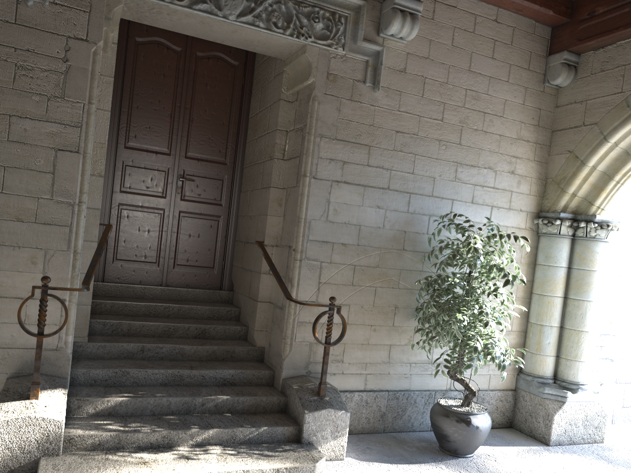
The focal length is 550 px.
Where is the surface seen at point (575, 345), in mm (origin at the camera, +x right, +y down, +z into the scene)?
(1961, 634, 4122)

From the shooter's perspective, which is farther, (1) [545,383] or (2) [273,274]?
(1) [545,383]

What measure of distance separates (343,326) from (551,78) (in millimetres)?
2552

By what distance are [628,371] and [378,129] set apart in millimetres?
3227

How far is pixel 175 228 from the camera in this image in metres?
4.39

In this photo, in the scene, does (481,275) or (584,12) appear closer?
(481,275)

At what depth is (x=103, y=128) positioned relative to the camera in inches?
133

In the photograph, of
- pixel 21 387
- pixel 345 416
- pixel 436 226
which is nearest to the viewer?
pixel 21 387

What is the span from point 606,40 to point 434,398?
9.25ft

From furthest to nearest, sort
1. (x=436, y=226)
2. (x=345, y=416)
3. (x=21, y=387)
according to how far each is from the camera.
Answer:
(x=436, y=226) → (x=345, y=416) → (x=21, y=387)

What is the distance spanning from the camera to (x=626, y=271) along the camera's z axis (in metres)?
4.78

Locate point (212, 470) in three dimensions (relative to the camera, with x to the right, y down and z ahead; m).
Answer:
(-0.51, 1.03, 2.71)

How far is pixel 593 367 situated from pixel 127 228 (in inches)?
159

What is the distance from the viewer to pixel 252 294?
13.1 ft

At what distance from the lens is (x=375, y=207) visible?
12.3 feet

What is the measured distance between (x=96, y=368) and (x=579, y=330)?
3408mm

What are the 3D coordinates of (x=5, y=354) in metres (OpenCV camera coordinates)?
(-1.66, 0.50, 2.92)

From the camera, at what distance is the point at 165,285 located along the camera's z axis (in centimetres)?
438

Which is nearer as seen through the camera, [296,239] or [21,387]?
[21,387]

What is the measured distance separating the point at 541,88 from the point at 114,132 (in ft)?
10.8

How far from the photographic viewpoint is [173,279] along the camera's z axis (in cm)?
441

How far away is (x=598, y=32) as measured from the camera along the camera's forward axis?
12.6 ft

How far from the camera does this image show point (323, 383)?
3334 mm
